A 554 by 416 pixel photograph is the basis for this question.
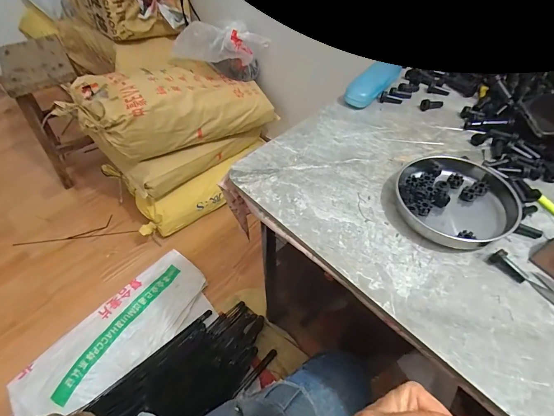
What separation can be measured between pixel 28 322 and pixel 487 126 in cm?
148.9

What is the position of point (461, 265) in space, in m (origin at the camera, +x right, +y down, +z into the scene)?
(0.213, 0.066, 0.362)

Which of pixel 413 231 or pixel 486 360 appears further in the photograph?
pixel 413 231

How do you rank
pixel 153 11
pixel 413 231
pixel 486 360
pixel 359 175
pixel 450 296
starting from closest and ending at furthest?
pixel 486 360 < pixel 450 296 < pixel 413 231 < pixel 359 175 < pixel 153 11

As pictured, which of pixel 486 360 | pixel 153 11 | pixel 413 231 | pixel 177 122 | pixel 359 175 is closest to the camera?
pixel 486 360

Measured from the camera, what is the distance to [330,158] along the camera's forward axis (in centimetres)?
47.4

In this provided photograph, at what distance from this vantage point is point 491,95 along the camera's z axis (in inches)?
21.62

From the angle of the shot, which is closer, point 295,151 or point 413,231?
point 413,231

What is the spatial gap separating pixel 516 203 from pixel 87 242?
1.429 meters

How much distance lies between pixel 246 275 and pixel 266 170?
79.5 centimetres

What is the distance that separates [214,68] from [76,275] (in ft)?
3.212

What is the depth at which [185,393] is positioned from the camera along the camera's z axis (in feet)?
2.852

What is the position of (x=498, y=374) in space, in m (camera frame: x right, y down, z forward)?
(0.207, 0.156, 0.294)

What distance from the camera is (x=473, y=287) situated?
0.345 meters

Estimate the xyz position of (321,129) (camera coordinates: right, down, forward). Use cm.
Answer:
(7.4, -13.1, 51.6)

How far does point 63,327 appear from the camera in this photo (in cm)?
114.3

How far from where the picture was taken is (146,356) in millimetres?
1020

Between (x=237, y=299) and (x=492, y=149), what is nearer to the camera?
(x=492, y=149)

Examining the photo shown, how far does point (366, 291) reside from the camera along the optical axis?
1.128 feet

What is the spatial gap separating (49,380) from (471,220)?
1226mm

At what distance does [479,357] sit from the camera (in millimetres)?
303

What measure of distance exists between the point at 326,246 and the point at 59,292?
119.7 centimetres

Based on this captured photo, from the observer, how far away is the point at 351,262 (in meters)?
0.363
